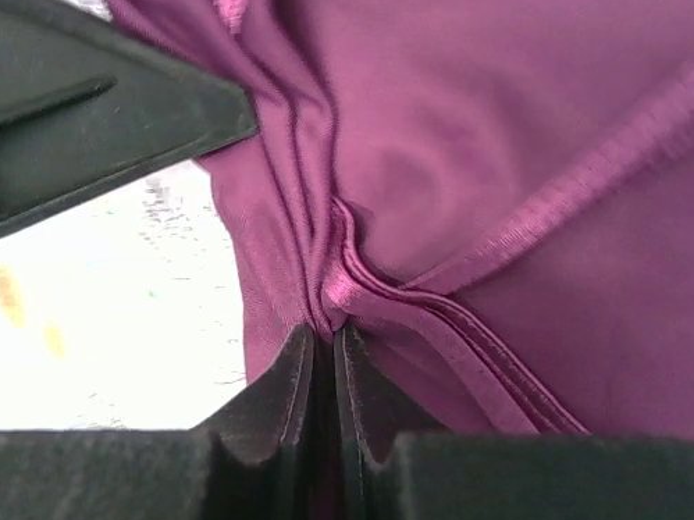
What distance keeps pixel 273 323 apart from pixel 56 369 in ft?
0.493

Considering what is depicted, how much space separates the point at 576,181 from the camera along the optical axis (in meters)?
0.114

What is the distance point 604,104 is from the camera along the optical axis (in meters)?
0.110

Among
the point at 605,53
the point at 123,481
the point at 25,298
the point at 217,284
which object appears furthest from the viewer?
the point at 25,298

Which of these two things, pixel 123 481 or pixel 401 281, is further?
pixel 401 281

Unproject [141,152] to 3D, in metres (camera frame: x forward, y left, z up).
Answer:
(0.134, 0.051, 0.027)

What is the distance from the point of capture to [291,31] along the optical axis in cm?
14.1

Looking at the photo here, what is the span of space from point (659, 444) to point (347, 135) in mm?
116

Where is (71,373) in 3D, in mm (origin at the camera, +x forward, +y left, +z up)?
(247, 127, -52)

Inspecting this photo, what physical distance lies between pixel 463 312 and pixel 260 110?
74 millimetres

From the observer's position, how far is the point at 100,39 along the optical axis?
124mm

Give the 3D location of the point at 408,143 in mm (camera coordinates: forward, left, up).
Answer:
(132, -15, 28)

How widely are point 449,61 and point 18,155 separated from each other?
103 mm

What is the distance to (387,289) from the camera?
13.7 cm

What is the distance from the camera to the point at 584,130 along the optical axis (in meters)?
0.113

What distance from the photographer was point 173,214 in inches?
7.29

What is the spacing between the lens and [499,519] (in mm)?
32

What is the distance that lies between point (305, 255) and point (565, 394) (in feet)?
0.237

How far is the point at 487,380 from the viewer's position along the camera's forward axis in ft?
0.432

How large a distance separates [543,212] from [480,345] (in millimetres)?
36

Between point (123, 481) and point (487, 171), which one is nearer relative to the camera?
point (123, 481)

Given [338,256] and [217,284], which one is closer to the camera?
[338,256]

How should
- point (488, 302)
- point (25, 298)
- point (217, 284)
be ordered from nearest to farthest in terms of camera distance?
point (488, 302), point (217, 284), point (25, 298)
